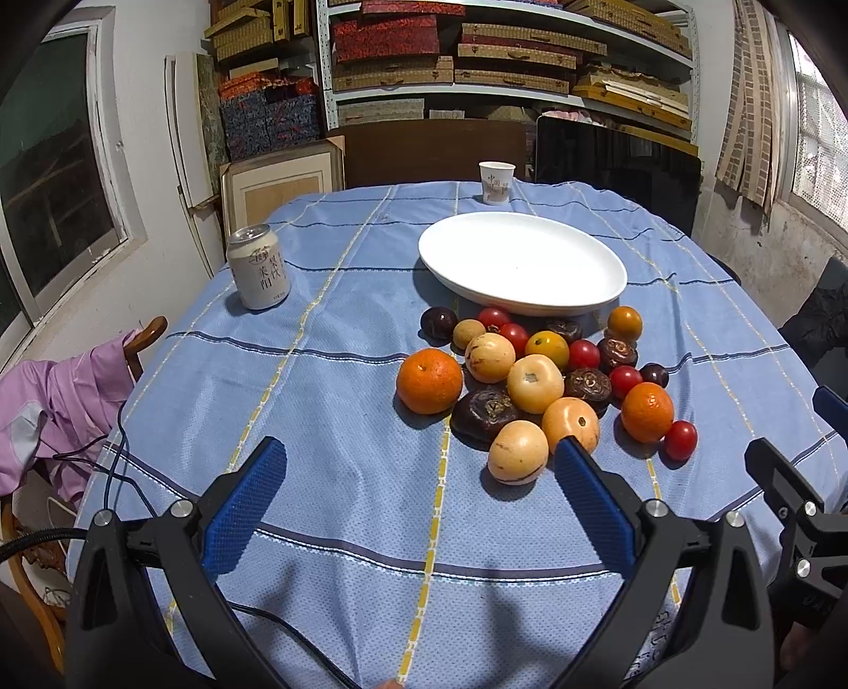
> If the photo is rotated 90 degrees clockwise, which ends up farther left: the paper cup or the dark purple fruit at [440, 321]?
the dark purple fruit
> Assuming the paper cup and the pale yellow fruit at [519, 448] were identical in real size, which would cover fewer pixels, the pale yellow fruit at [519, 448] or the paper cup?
the paper cup
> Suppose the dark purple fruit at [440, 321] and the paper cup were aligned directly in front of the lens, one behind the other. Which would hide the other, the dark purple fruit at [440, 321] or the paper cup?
the dark purple fruit
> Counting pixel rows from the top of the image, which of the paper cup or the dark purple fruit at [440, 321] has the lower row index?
the paper cup
